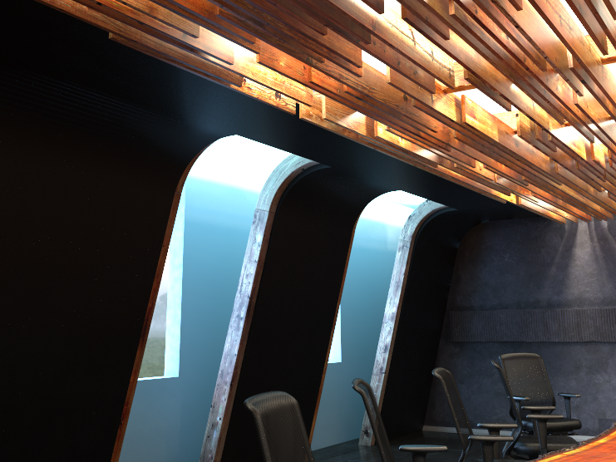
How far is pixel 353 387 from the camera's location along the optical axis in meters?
4.21

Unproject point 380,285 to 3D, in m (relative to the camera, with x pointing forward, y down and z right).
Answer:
(11.73, 0.85, 1.15)

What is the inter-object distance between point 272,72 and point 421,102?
100 cm

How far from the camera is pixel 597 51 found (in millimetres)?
4341

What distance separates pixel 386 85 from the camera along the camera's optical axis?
4.64 m

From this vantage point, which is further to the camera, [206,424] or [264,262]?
[206,424]

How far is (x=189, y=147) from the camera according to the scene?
590 centimetres

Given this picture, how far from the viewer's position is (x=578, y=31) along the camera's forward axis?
3.84 m

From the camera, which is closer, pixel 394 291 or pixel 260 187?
pixel 260 187

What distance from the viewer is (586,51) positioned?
397cm

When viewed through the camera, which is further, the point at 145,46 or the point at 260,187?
the point at 260,187

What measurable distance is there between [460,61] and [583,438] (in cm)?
787

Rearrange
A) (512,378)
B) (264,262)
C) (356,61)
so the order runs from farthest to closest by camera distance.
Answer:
(512,378) → (264,262) → (356,61)

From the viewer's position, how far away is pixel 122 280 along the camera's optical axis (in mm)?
5849

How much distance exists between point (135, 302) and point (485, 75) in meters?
3.38

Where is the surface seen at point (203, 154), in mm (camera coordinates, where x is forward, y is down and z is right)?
(8307, -869, -1197)

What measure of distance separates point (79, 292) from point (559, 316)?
7.24 meters

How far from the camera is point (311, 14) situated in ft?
10.6

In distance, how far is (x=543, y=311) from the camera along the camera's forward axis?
10.6m

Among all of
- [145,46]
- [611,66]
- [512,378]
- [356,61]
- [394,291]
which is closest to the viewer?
[145,46]

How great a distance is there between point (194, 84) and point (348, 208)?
3.99 meters

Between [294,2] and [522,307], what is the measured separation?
8.57m

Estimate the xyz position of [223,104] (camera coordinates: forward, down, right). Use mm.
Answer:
(5010, -879, -590)
